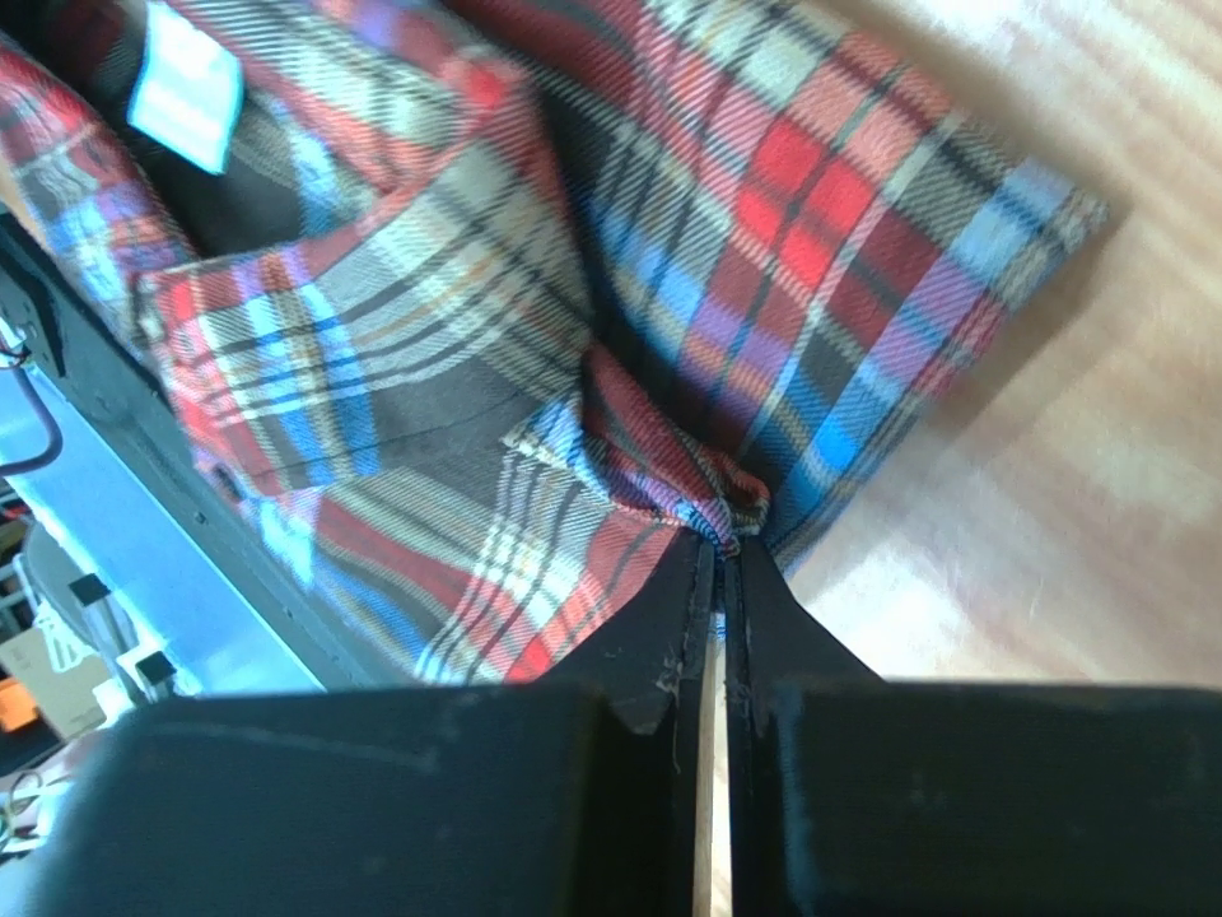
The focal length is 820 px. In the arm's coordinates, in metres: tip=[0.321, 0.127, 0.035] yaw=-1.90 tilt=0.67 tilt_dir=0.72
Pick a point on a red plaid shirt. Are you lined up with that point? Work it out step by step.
Red plaid shirt: pixel (600, 256)
Where the gripper would land if lowered straight down: (797, 483)
Error right in the picture: about -0.035 m
Error up in the picture: about 0.045 m
Picture right, in the arm's axes = (cos(yaw), sin(yaw)) = (cos(-1.90), sin(-1.90)) = (-0.323, -0.946)
Picture up, in the arm's axes = (-sin(yaw), cos(yaw)) = (0.946, -0.323)
Move = error right * picture right + error up * picture up = -0.035 * (-0.323, -0.946) + 0.045 * (0.946, -0.323) = (0.054, 0.019) m
Target = tip + move = (0.321, 0.127) + (0.054, 0.019) = (0.375, 0.146) m
Length of the move = sqrt(0.054^2 + 0.019^2) = 0.057 m
Lined up (within 0.02 m)? 0.057 >= 0.02, so no
